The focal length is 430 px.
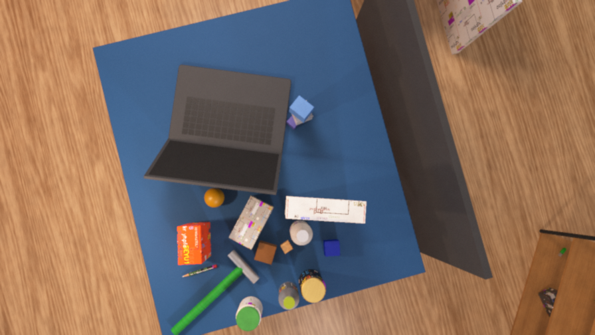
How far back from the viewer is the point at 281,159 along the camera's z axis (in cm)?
124.3

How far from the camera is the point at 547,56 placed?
79.90 inches

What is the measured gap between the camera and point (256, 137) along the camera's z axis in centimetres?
127.8

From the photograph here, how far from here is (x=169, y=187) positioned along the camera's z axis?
4.172 feet

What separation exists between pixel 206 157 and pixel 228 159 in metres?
0.061

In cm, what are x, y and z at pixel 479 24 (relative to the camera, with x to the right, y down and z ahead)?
(72.3, -56.9, 171.8)

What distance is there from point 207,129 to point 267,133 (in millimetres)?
176

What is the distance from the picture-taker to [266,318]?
6.255 feet

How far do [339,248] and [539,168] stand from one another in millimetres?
1273

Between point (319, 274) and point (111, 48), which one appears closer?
point (319, 274)

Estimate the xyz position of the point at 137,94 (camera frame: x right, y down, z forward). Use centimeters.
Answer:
(-47.7, -21.6, 128.5)

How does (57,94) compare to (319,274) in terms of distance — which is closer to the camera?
(319,274)

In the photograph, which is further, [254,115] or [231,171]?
[254,115]

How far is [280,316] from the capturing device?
190.9 cm

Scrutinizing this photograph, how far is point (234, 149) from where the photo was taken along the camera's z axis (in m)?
1.258

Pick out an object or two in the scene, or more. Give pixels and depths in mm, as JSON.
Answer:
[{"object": "pencil", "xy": [200, 270], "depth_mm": 1251}, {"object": "jar", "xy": [311, 286], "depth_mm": 1138}, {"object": "bottle", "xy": [301, 232], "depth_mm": 1095}, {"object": "box", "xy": [325, 209], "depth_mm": 1003}]

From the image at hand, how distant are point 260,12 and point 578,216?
1706 millimetres

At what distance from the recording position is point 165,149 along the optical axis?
1214 millimetres
